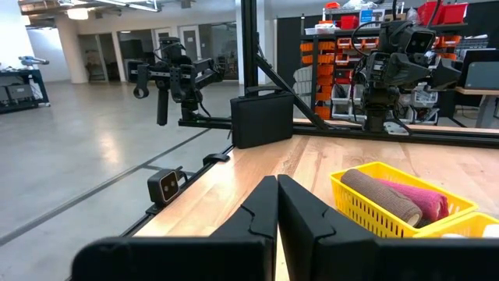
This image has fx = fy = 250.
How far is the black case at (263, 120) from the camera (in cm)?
71.3
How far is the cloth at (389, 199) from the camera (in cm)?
33.7
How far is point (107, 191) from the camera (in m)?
1.927
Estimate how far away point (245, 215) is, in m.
0.069
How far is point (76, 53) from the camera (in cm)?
502.2
